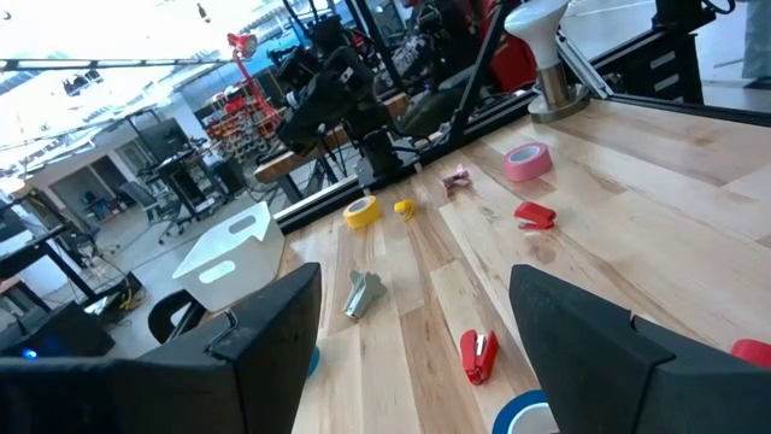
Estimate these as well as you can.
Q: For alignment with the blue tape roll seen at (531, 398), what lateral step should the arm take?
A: right 7.4 centimeters
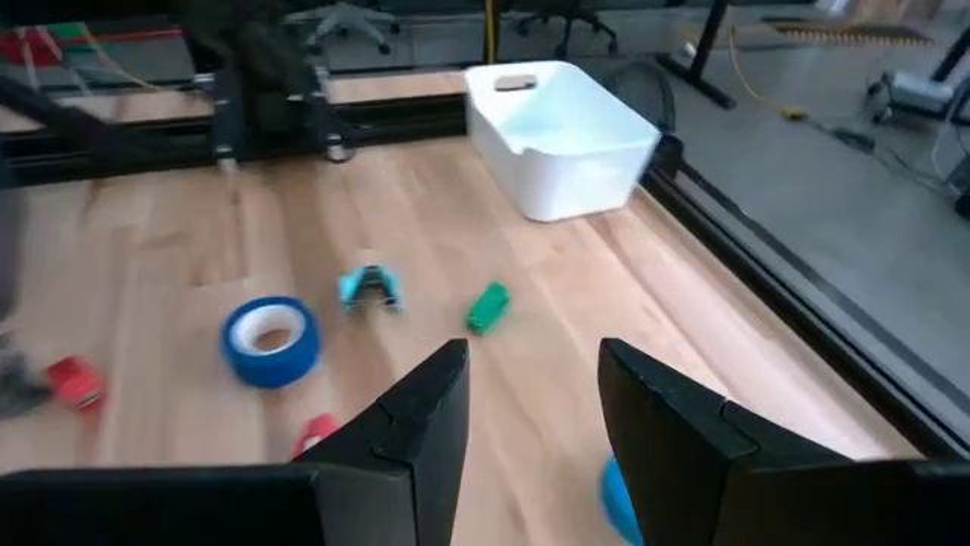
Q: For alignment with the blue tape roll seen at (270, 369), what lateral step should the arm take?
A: left 15.5 centimeters
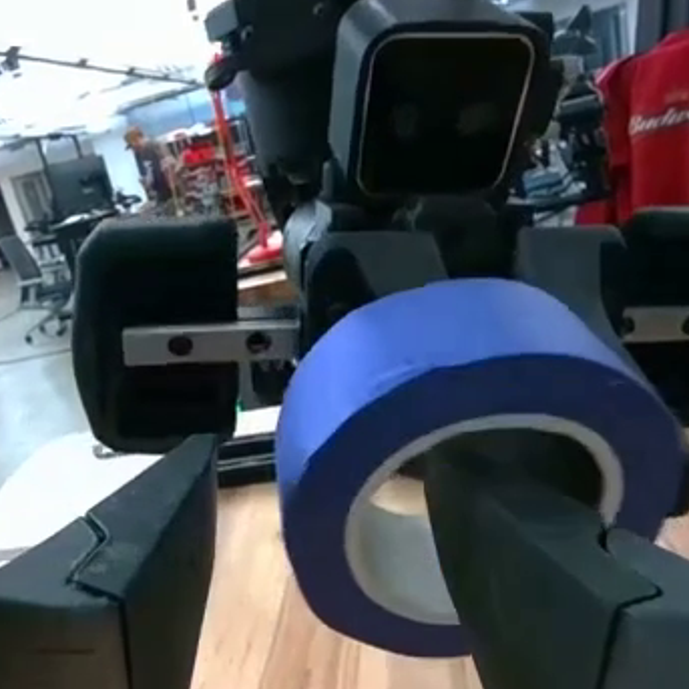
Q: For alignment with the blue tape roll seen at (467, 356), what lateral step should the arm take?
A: right 1.6 centimeters
